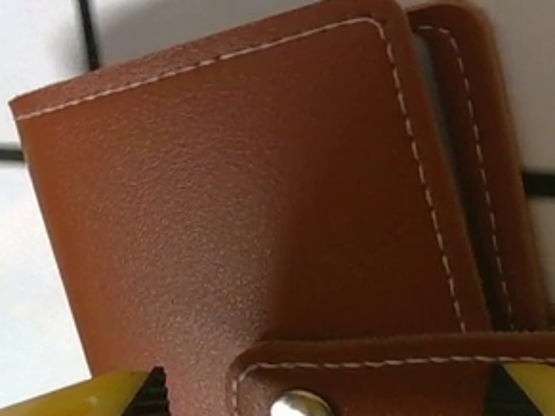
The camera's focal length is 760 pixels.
- For this image, determine the depth of the card holder seen at 258,216. (Unit: centimetres)
- 10.0 cm.
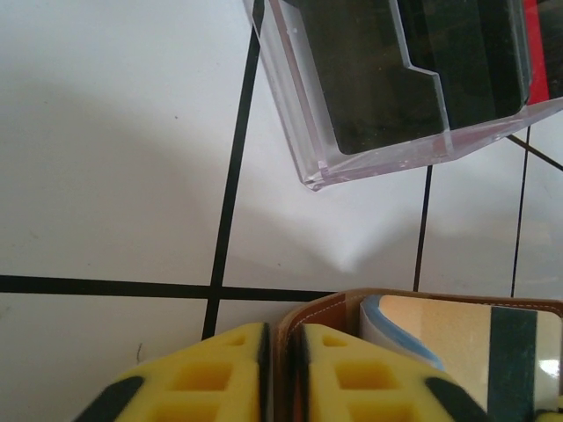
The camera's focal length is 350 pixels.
- For this image, determine the depth of the spot at pixel 220,159. (Unit: centimetres)
- 10.6 cm.
